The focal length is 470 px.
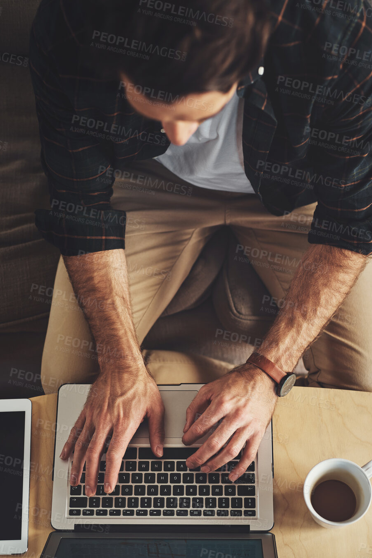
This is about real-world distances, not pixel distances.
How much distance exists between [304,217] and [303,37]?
1.66 feet

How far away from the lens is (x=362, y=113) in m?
0.84

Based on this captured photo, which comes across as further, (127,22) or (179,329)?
(179,329)

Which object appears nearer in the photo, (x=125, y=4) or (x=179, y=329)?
(x=125, y=4)

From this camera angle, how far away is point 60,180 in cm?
100

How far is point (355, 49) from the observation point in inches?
31.0

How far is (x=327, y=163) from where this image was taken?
93 cm

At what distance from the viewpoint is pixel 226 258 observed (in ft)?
4.35

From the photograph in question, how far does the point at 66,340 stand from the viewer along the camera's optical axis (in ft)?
3.74

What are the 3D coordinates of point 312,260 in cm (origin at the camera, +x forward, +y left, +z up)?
(101, -27, 4)

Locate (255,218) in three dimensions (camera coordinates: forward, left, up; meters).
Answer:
(1.22, -0.18, 0.16)

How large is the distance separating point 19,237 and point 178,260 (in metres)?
0.45

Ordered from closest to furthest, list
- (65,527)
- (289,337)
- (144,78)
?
(144,78), (65,527), (289,337)

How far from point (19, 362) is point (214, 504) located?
2.38 feet

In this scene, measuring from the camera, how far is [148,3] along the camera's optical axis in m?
0.62

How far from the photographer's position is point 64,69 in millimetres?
816

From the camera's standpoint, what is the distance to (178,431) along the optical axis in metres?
0.82

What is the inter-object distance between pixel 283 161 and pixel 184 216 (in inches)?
14.0

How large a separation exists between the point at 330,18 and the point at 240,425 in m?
0.68

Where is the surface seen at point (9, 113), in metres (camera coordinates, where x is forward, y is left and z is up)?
(1.37, 0.50, 0.47)

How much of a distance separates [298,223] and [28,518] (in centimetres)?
89

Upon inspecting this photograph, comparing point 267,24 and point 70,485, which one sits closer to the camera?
point 267,24

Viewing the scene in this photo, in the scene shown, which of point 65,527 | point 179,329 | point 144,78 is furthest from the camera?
point 179,329
